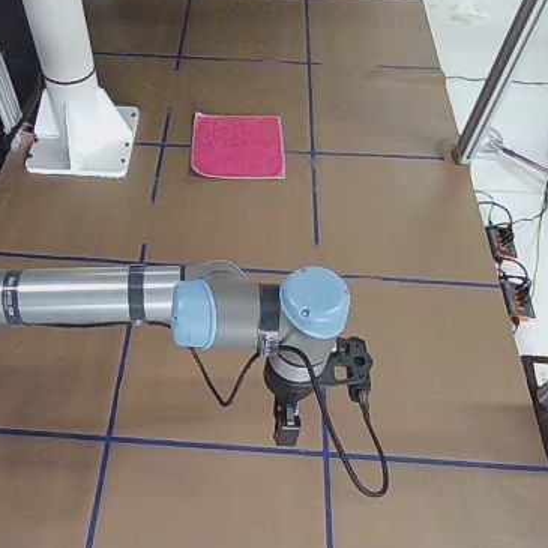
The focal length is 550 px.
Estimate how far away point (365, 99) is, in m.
1.59
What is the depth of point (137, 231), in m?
1.31
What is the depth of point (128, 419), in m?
1.04
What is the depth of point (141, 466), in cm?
99.4
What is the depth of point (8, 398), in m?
1.06
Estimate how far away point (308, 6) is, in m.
1.88
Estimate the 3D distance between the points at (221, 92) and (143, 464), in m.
1.09
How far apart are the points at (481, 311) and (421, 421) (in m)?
0.30
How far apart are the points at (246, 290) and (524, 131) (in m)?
1.47
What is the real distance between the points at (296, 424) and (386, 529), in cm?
35.1
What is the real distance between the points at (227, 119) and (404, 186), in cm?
51.1
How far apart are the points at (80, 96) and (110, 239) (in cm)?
34.5
